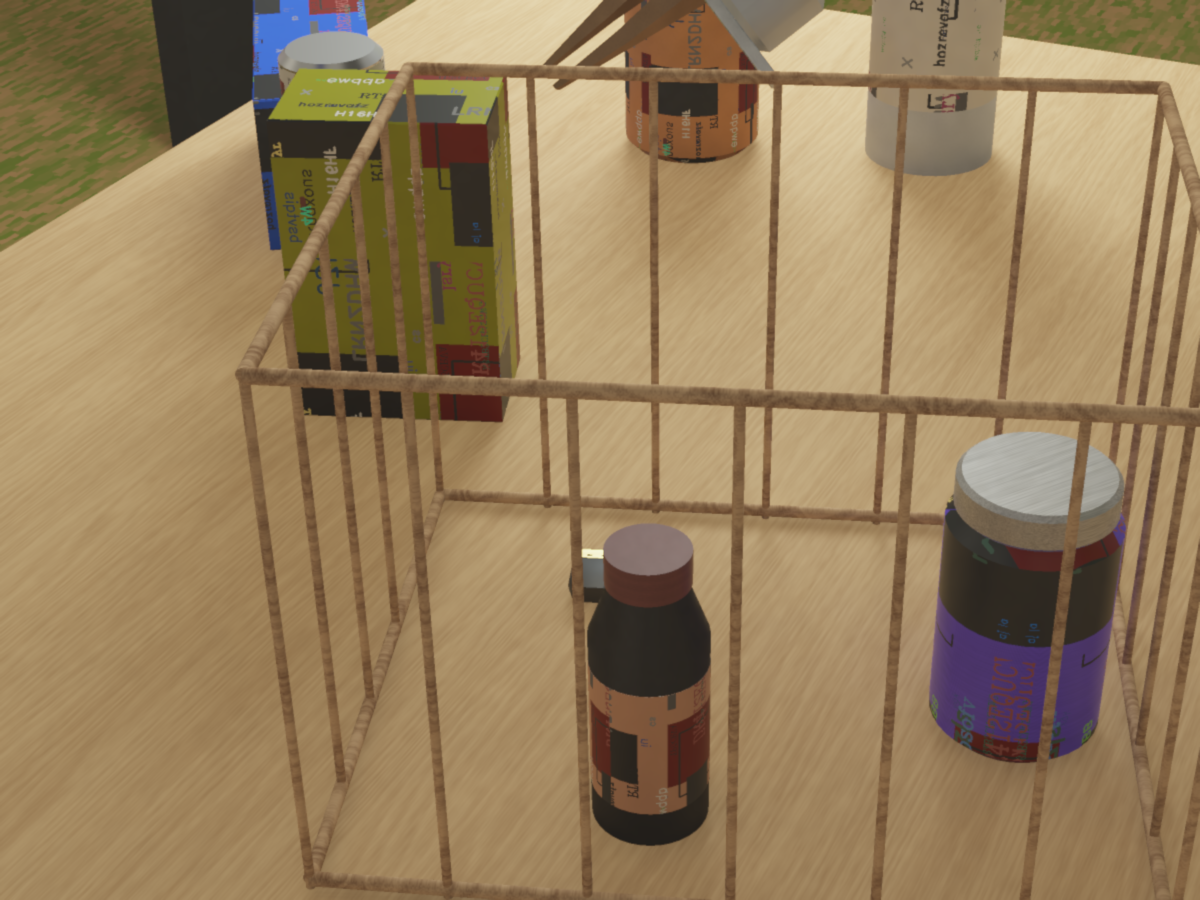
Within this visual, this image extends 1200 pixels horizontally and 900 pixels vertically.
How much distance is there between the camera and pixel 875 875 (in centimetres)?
65.8

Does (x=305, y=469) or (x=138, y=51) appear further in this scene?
(x=138, y=51)

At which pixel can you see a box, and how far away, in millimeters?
[453, 225], 899 millimeters

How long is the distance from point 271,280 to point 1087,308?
17.00 inches

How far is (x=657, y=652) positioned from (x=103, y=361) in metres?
0.452

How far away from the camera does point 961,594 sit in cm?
71.1

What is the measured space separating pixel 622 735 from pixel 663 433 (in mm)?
279

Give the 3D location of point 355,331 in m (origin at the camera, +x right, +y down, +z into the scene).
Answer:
(-0.114, -0.055, 0.933)

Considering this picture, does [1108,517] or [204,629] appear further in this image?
[204,629]

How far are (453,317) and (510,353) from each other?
0.052 m

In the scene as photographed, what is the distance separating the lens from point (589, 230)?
112.6 centimetres

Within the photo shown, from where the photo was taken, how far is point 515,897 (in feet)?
2.237

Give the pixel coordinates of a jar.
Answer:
[1020,594]

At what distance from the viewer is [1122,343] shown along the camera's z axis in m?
1.005

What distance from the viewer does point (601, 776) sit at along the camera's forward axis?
0.702 meters

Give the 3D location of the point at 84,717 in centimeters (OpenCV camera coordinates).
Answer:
(-19.9, 10.3, 77.4)

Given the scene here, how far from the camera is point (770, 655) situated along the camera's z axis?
0.798 m

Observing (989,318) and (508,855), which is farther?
(989,318)

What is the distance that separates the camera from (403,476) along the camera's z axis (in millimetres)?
914
